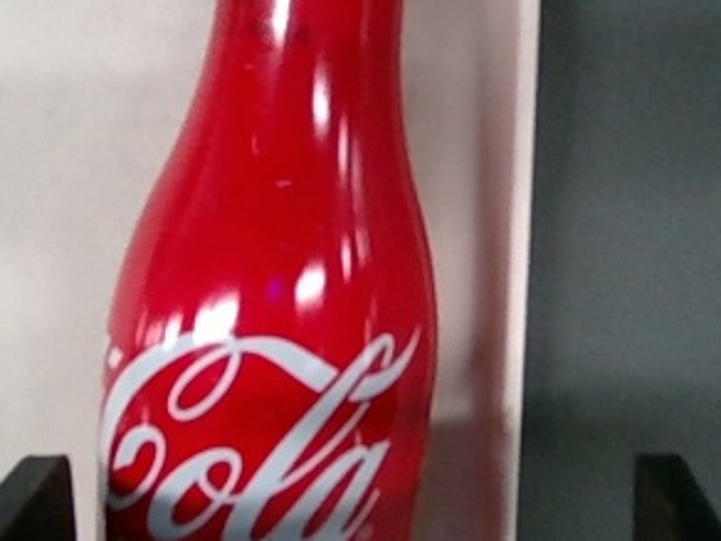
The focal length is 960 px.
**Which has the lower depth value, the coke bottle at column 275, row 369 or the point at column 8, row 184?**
the coke bottle at column 275, row 369

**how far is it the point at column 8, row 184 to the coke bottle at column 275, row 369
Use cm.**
8.0 cm

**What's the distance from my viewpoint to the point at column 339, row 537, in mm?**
142 mm

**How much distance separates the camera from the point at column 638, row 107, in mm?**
170 mm

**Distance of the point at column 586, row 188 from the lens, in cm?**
17.5 cm

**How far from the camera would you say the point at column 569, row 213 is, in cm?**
17.7 cm

